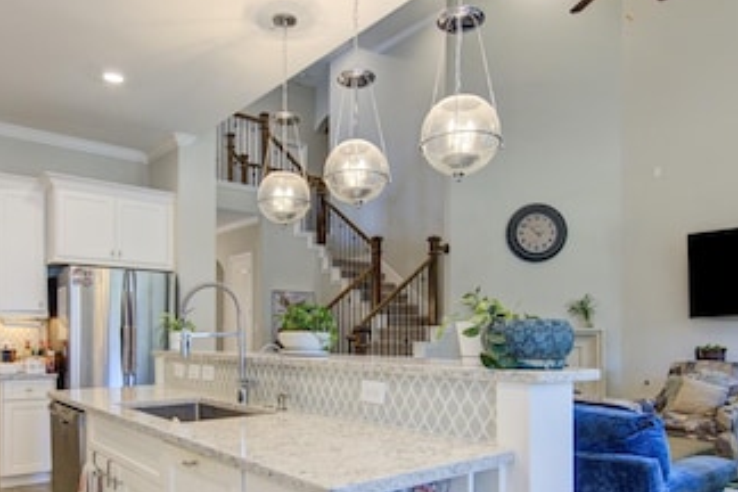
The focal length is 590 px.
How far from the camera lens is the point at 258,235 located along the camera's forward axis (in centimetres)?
824

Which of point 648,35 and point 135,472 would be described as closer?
point 135,472

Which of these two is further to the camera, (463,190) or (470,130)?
(463,190)

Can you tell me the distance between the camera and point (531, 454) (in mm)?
1592

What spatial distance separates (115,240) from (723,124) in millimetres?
5870

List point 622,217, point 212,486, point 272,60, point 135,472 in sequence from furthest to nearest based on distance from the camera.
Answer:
point 622,217
point 272,60
point 135,472
point 212,486

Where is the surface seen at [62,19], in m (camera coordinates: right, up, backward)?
(-1.82, 1.30, -3.62)

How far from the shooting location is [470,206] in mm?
7483

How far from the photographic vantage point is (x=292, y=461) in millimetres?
1456

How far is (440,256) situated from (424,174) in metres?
1.26

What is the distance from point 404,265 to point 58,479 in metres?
6.08

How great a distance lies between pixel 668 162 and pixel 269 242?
4.79 metres

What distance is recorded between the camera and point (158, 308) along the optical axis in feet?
17.4

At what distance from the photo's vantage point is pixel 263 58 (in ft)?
13.8

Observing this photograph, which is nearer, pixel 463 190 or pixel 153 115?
pixel 153 115

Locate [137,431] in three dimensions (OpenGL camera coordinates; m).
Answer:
(-0.86, -0.69, -2.05)

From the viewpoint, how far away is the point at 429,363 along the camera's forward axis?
1958 millimetres

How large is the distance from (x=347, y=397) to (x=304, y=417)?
206 mm

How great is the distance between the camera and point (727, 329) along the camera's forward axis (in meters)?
5.98

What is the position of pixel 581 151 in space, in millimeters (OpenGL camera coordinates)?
(2314, 973, -7029)

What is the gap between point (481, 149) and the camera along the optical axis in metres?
2.74

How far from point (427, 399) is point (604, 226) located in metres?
5.48

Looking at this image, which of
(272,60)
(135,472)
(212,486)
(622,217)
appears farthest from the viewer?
(622,217)
